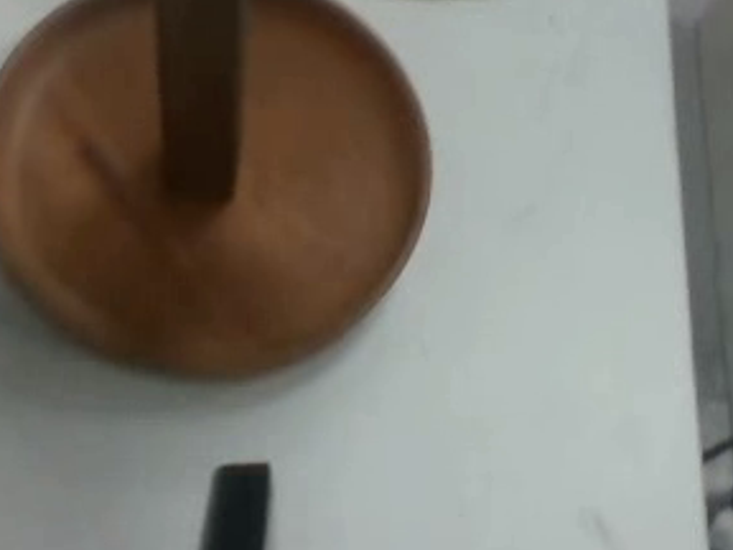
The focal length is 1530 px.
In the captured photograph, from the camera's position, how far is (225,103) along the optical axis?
1.481 ft

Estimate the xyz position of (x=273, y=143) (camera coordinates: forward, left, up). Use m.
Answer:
(0.527, 0.032, 0.045)

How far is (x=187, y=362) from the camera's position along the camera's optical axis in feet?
1.620

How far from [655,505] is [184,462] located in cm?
15.1

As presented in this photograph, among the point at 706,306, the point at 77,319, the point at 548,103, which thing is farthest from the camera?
the point at 706,306

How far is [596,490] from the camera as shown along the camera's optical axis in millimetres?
498

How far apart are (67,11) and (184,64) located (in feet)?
0.391

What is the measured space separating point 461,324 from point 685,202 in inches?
32.62

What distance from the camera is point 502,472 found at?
1.634 feet

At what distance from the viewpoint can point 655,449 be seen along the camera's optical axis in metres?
0.506

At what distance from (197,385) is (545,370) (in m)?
0.116

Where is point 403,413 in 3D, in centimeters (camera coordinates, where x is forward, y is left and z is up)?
(50.4, -1.2, -4.5)

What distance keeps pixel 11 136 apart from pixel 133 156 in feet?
0.137

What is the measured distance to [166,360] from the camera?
49.4 centimetres

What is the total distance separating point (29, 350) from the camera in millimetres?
505

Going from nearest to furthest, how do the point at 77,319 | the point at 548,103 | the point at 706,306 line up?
the point at 77,319, the point at 548,103, the point at 706,306

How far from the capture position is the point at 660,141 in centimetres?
55.6

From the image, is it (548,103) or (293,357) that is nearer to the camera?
(293,357)

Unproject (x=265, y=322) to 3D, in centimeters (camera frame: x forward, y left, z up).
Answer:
(50.1, 3.3, -1.5)

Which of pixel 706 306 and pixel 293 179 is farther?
pixel 706 306

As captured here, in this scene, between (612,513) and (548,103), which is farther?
(548,103)

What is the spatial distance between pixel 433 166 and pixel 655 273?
0.085 metres

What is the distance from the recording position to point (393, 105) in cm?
53.4
